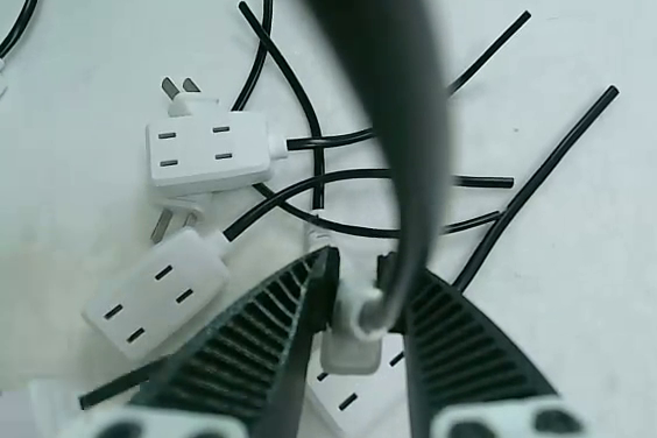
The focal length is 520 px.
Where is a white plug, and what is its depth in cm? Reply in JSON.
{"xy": [138, 309], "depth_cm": 19.5}
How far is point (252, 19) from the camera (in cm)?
27.3
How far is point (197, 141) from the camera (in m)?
0.217
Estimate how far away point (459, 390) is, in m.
0.085
